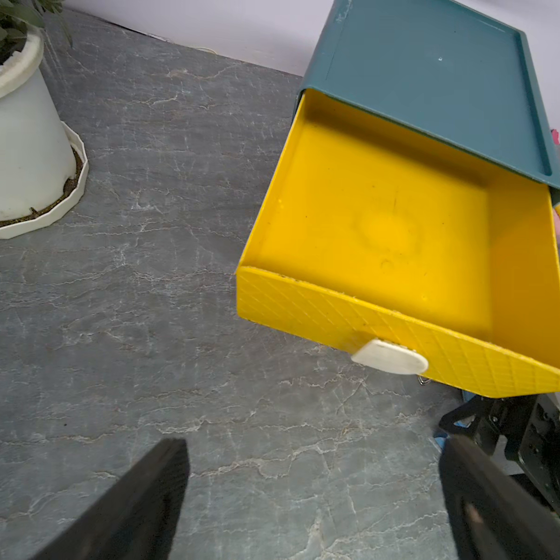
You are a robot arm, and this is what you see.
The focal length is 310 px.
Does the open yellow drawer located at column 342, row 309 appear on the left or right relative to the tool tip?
right
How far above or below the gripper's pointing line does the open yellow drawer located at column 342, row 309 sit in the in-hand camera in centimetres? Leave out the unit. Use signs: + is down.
-0.7
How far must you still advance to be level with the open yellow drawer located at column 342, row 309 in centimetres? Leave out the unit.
6.5
